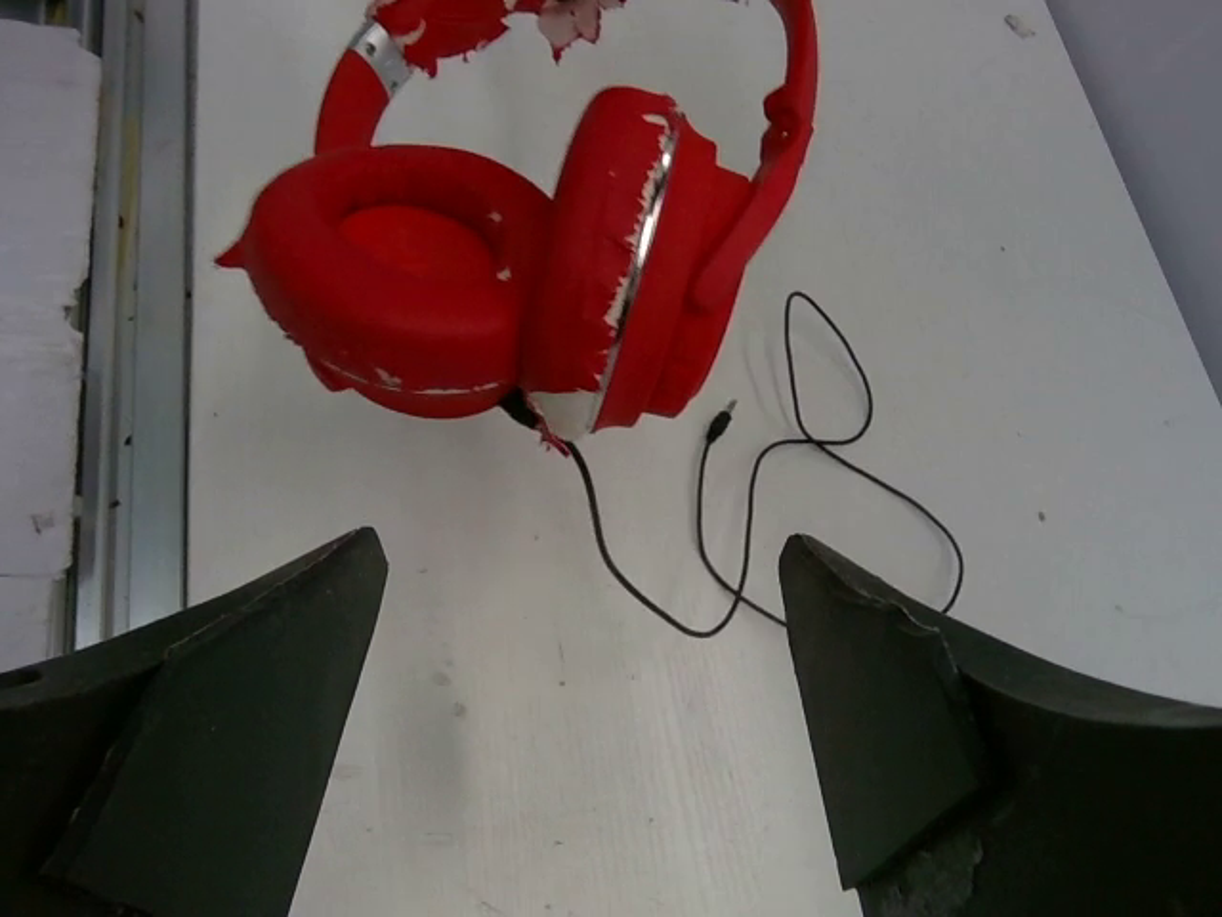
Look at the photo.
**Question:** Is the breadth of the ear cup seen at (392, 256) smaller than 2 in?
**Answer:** No

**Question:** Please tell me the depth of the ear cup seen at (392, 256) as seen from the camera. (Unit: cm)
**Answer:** 19.5 cm

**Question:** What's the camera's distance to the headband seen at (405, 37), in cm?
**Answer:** 26.3 cm

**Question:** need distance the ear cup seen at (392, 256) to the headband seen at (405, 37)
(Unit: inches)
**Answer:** 4.7 in

